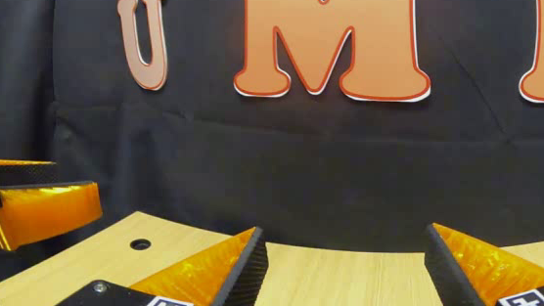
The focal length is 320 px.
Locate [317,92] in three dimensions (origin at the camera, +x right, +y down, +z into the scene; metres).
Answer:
(0.066, -0.101, 0.449)

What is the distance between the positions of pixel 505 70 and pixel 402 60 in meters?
0.16

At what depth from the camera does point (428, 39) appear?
361 millimetres

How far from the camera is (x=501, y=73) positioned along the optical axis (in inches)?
13.38

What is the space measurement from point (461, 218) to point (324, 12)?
0.45 metres

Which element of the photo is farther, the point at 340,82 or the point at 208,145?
the point at 208,145

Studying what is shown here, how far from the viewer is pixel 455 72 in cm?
36.6

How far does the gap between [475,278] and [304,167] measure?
0.43 metres

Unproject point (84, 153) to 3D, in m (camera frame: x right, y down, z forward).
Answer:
(-0.544, 0.030, 0.788)

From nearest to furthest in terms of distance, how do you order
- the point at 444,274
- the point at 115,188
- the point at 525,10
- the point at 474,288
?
the point at 474,288 < the point at 444,274 < the point at 525,10 < the point at 115,188

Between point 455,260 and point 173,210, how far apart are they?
0.70 metres

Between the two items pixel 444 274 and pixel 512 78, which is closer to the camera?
pixel 444 274

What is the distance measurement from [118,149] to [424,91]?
705mm

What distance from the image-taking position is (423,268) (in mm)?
494

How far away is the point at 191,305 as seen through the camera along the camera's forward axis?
0.296 feet

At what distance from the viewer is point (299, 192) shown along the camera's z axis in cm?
54.4

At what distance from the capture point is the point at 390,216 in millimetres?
505

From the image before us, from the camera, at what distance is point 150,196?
0.75 metres

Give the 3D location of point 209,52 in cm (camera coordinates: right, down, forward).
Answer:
(-11.1, -18.8, 50.0)

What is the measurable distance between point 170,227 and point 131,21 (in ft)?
1.69

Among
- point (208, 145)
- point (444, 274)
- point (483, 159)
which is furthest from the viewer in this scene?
point (208, 145)

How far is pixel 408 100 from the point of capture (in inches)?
15.96

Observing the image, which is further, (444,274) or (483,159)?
(483,159)
